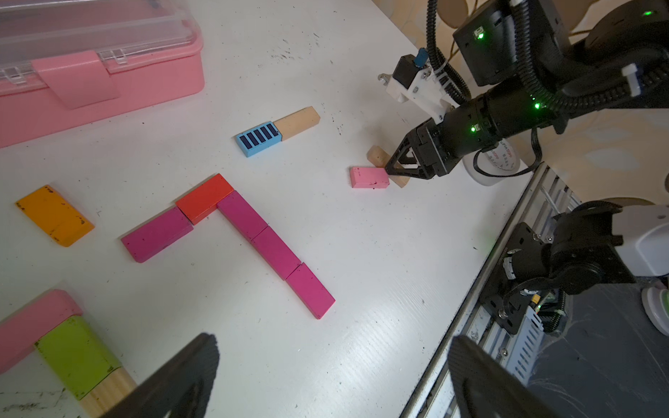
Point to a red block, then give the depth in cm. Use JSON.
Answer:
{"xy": [204, 197], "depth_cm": 28.5}

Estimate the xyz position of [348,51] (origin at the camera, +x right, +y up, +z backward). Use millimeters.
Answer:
(28, 296, -484)

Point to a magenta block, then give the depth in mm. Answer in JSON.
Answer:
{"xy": [157, 235], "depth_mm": 258}

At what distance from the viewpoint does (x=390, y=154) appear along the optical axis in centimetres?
41.8

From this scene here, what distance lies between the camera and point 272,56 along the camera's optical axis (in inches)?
16.38

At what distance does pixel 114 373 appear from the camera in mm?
209

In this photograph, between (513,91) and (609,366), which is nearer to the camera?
(513,91)

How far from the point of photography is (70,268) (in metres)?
0.23

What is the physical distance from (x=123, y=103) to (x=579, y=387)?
0.73 m

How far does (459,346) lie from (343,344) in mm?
226

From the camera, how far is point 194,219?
0.27m

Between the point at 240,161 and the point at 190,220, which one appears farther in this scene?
the point at 240,161

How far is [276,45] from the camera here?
429mm

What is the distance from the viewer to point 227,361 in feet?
0.81

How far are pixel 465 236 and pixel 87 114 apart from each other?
54.0 cm

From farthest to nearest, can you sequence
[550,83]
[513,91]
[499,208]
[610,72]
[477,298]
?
[499,208] > [477,298] > [513,91] > [550,83] > [610,72]

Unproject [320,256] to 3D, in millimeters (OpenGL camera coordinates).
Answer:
(-19, -59, -316)

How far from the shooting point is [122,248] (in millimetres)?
254

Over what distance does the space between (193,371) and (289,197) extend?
0.26 m
